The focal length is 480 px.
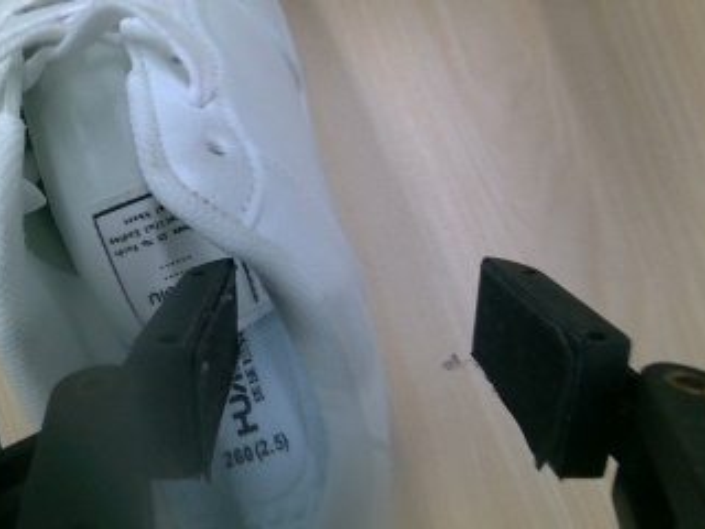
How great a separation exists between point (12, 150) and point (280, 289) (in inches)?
2.51

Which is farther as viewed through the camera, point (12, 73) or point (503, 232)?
point (503, 232)

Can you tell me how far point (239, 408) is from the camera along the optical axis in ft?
0.48

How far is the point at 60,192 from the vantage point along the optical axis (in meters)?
0.13

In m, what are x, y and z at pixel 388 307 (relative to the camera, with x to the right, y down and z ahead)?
(0.014, 0.017, 0.195)

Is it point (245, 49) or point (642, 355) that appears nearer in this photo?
point (245, 49)

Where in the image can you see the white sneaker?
[181,221]

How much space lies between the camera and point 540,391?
8.1 cm

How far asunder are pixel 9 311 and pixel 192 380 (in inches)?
1.94

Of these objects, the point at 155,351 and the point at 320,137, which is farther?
the point at 320,137

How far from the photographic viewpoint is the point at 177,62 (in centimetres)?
10.4

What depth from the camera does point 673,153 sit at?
205mm

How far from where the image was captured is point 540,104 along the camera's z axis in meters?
0.20

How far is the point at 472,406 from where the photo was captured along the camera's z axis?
0.20 metres

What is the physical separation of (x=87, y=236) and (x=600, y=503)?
211 millimetres

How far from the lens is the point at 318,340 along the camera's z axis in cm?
10.7

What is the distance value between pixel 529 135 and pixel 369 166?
0.220ft

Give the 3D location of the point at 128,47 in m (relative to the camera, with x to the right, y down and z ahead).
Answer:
(-0.052, -0.050, 0.106)
